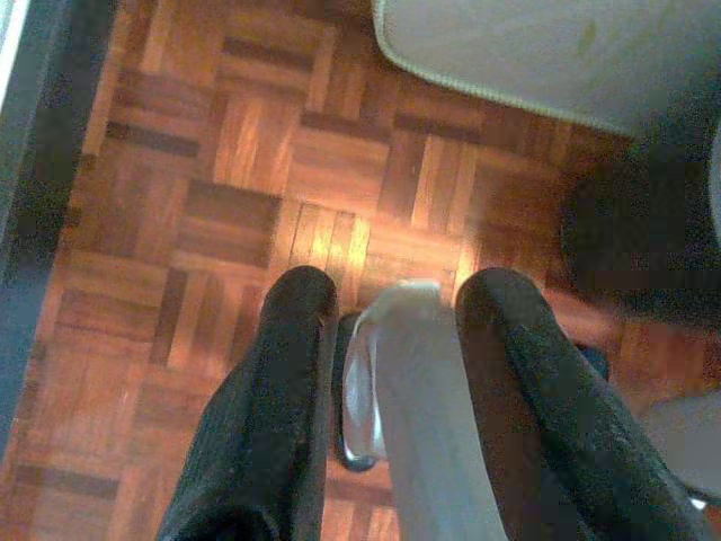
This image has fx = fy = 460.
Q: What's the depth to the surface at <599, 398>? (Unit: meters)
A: 0.06 meters
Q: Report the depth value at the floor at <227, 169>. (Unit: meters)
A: 0.62 meters
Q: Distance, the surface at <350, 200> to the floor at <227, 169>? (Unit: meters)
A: 0.17 meters
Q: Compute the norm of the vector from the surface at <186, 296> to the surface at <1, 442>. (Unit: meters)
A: 0.28 meters
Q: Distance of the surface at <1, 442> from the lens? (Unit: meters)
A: 0.56 meters
